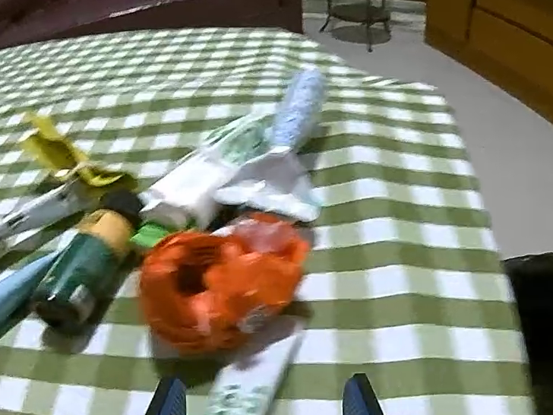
[request] How far from the camera would you say the orange plastic bag at pixel <220, 283> is? Write n/a for anything that's not in the picture.
[reply] around 14.3 centimeters
[request] At which pixel can you see the plant stand, and how far away, in cm? Write n/a for anything that's not in the picture.
[reply] <359, 13>, 192.6 centimeters
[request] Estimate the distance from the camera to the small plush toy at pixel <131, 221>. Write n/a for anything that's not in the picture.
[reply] n/a
[request] What's the distance from my viewpoint to the gold wrapper at pixel <61, 154>? Write n/a for anything that's not in the picture.
[reply] around 22.9 centimeters
